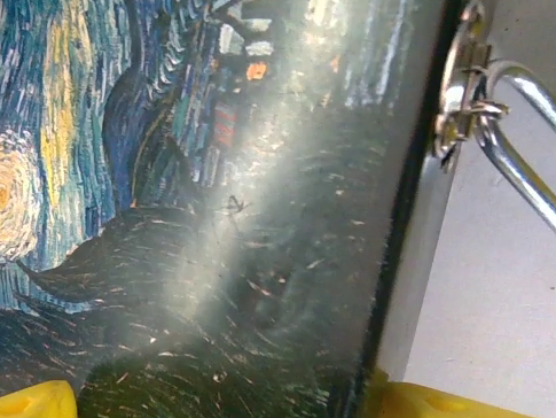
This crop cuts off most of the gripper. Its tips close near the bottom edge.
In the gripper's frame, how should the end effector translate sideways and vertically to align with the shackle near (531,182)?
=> Right: 3.3 inches and up: 1.3 inches
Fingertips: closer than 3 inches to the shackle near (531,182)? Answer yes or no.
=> No
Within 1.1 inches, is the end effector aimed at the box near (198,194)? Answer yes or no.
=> No
